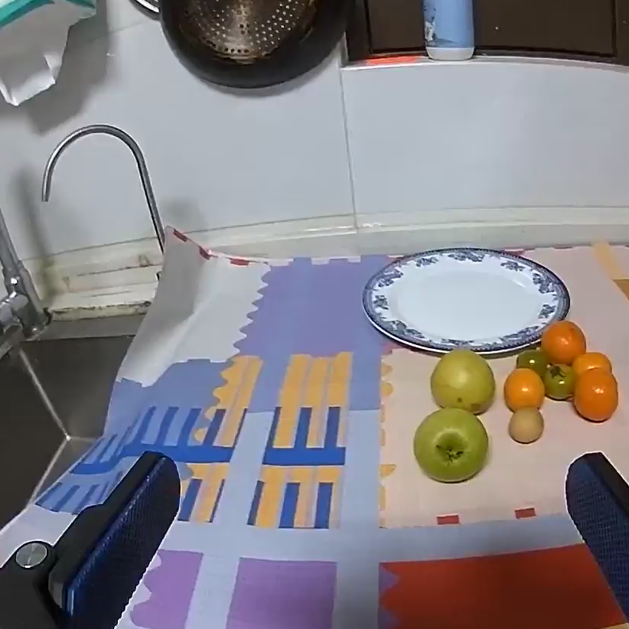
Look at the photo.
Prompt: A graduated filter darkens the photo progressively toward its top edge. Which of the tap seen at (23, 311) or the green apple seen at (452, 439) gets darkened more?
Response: the tap

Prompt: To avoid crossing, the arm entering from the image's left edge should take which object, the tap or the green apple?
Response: the tap

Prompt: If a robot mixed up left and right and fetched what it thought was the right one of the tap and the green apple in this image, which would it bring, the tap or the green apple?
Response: the tap

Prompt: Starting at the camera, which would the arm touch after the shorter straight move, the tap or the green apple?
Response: the green apple

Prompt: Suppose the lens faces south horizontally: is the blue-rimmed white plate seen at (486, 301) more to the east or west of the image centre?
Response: west

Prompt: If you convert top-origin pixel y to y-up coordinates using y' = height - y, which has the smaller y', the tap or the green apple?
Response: the green apple

